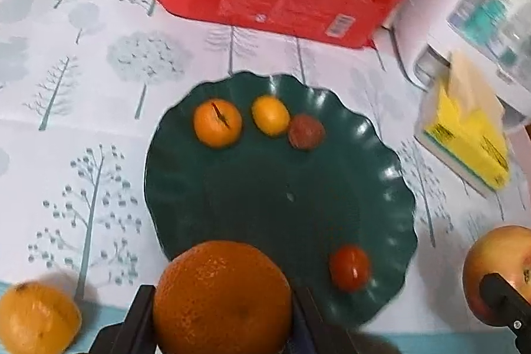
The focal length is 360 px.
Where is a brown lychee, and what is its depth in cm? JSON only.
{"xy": [304, 131], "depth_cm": 30.8}
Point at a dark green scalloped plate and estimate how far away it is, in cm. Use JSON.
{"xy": [279, 206], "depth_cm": 29.5}
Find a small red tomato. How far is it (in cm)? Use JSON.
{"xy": [349, 268], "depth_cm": 25.8}
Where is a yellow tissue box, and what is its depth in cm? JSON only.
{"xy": [463, 134], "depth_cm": 34.3}
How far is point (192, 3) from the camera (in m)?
0.360
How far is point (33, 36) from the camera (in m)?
0.325
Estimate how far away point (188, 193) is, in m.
0.276
